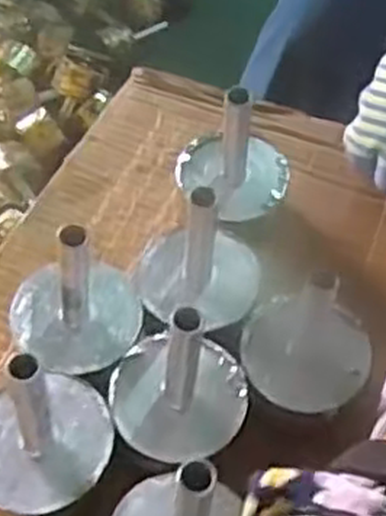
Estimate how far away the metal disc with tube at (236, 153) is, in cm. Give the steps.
Edge pixels: (249, 95), (178, 187)
True size ~ 6.1 cm
Size in pixels = sqrt((249 - 178)**2 + (187 - 95)**2) = 116 px
Focal length ~ 840 px
Depth = focal length * true size / size in pixels = 840 * 6.1 / 116 = 44.2 cm
